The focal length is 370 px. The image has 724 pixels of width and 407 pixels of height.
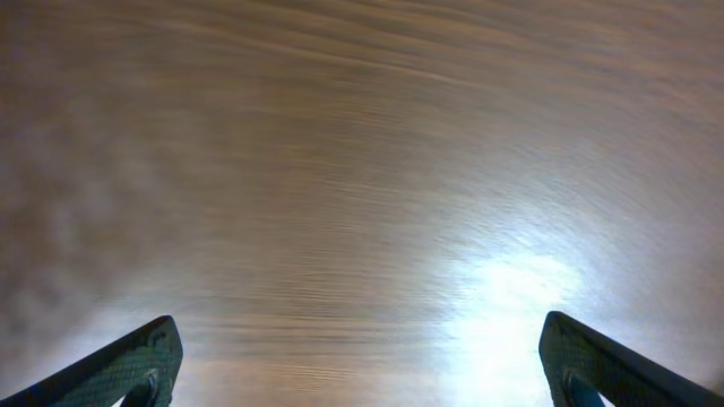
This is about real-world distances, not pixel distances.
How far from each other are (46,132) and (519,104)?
20.5 centimetres

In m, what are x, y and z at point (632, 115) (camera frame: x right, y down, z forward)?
(0.124, -0.041, 0.168)

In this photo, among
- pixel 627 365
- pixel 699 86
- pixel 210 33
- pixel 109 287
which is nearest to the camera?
pixel 627 365

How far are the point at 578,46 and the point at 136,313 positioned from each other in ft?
0.833

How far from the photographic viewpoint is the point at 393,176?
0.174 m

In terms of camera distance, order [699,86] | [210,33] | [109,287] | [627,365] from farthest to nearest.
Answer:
[109,287]
[699,86]
[210,33]
[627,365]

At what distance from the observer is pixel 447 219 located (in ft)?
0.610

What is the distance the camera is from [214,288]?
19.5cm

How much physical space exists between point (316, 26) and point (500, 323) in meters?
0.190

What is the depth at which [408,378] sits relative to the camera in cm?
23.5

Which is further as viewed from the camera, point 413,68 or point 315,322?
point 315,322

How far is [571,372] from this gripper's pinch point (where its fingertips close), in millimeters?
50

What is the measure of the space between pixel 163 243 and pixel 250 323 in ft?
0.214

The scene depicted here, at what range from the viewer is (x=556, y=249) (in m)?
0.198

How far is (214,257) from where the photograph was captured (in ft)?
0.614

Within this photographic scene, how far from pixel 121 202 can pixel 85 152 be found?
0.087 ft

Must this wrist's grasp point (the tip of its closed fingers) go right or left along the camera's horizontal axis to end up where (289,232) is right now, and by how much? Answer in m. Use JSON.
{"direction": "left", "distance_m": 0.036}

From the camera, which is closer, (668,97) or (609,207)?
(668,97)

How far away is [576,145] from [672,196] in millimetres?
66

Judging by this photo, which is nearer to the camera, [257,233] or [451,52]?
[451,52]

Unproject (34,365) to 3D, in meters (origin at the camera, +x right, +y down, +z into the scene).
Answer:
(-0.191, 0.094, 0.211)

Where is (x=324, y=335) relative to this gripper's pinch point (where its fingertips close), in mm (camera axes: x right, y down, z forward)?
(-22, 43, 120)

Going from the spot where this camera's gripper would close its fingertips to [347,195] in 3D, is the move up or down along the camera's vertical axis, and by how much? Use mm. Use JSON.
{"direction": "up", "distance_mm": 38}

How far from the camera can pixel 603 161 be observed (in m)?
0.177

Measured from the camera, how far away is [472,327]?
220mm

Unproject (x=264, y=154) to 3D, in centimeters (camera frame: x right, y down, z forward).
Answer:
(-4.5, -2.2, 16.5)

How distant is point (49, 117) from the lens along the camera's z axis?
0.152 meters
